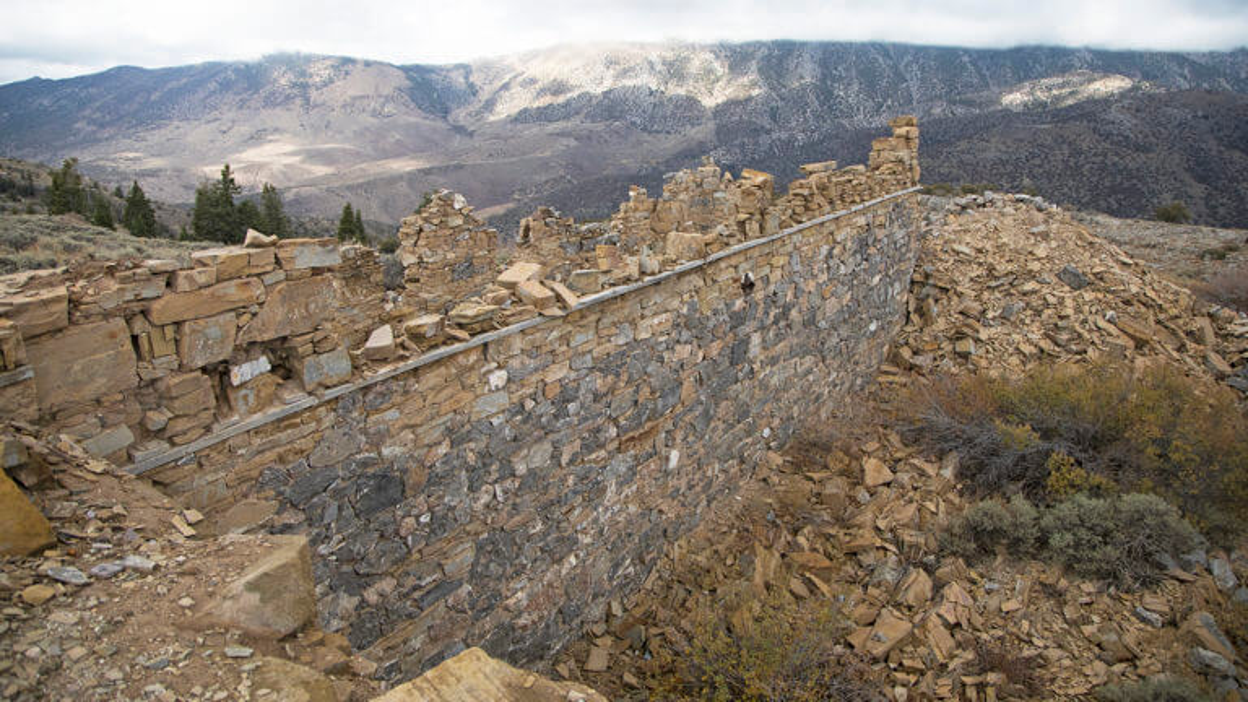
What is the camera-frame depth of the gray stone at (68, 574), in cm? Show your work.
Edges: (46, 571), (91, 580)
Real span across the view ≈ 15.8 cm
Span in the image = √((91 − 46)² + (580 − 571)²) = 46 px
Focal length ≈ 660 px
Depth = focal length × real span / span in the image = 660 × 15.8 / 46 = 226.7 cm
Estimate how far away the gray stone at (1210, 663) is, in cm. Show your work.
Edges: (1190, 656), (1236, 671)
Real span across the view ≈ 33.1 cm
Span in the image = √((1236 − 1190)² + (671 − 656)²) = 48 px
Depth = focal length × real span / span in the image = 660 × 33.1 / 48 = 455.1 cm
